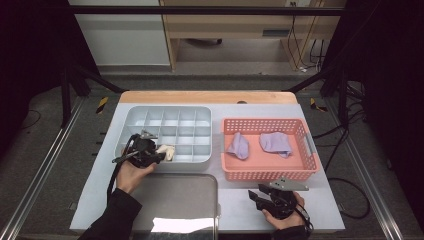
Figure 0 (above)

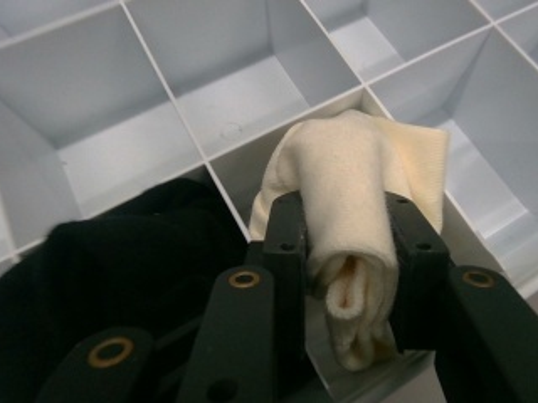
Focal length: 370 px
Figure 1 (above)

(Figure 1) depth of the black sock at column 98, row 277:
4 inches
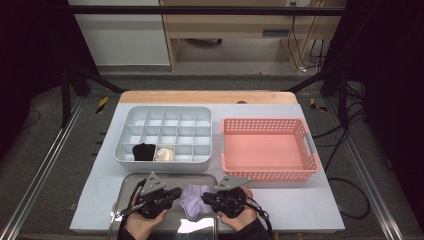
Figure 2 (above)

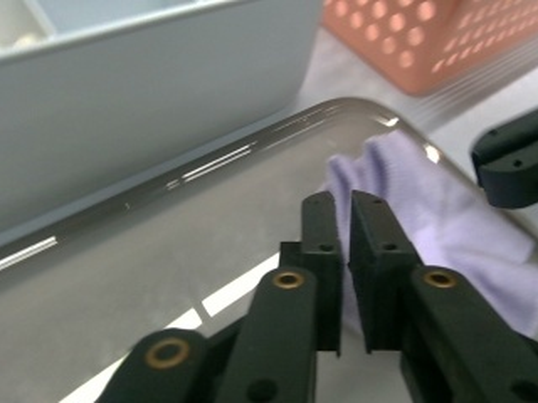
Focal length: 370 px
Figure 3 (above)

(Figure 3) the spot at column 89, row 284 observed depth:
6 inches
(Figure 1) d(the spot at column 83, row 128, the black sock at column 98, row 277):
5 inches
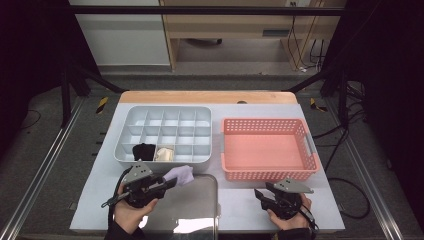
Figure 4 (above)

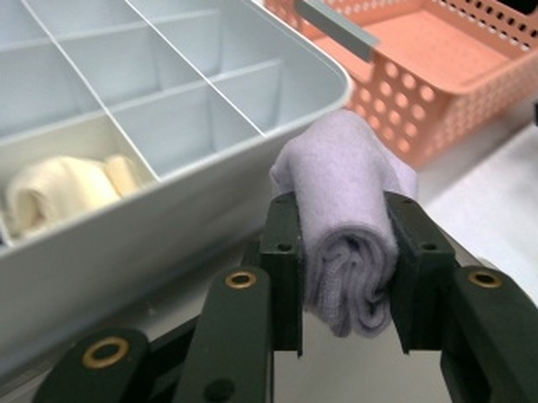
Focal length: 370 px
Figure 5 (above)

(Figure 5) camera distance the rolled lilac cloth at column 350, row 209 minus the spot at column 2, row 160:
-4 inches
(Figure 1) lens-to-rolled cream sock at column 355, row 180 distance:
3 inches
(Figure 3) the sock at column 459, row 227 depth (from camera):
6 inches
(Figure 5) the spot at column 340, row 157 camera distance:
4 inches
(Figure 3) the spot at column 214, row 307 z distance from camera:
6 inches
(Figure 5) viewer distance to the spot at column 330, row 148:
4 inches
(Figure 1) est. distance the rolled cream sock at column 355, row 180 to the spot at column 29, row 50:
5 inches
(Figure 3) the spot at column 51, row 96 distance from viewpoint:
5 inches
